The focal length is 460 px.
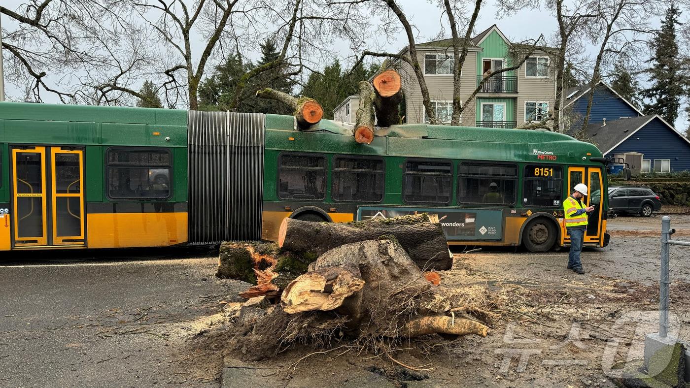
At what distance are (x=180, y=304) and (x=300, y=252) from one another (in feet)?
6.88

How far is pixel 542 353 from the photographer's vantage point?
14.3ft

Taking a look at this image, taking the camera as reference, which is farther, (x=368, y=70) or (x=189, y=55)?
(x=368, y=70)

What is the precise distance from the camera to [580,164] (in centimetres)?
1091

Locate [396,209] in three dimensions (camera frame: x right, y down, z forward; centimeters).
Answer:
(112, 34, 1006)

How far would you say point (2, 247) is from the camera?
8.32 meters

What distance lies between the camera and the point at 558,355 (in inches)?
170

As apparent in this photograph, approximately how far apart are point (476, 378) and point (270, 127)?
275 inches

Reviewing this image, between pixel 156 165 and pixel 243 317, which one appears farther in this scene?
pixel 156 165

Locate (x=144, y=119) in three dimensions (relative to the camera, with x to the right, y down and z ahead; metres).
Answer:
(-3.95, -1.47, 9.04)

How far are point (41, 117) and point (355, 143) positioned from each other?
6.04 metres

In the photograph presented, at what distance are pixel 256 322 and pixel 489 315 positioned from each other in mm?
2227

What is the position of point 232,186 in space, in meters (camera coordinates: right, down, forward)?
(-2.26, -0.14, 9.23)

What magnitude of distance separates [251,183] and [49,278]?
380 centimetres

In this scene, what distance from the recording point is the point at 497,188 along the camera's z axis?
10.6 meters

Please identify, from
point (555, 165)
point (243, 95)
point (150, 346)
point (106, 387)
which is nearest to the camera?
point (106, 387)

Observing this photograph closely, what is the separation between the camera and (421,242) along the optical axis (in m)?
5.30

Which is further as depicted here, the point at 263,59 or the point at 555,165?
the point at 263,59

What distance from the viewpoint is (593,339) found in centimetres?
475

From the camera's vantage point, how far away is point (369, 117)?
32.7ft

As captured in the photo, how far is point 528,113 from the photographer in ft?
107

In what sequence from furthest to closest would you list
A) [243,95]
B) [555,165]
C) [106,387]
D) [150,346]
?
[243,95] → [555,165] → [150,346] → [106,387]

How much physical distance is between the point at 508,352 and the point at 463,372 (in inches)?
27.0
